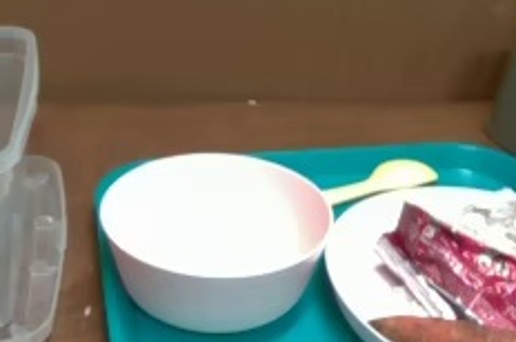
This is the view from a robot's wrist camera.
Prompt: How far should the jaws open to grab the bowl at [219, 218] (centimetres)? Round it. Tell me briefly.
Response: Around 11 cm, I'd say.

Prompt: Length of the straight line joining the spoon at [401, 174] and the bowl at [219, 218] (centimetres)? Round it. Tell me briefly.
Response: Around 15 cm, point to point.

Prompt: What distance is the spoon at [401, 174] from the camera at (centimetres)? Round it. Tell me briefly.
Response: Around 48 cm.

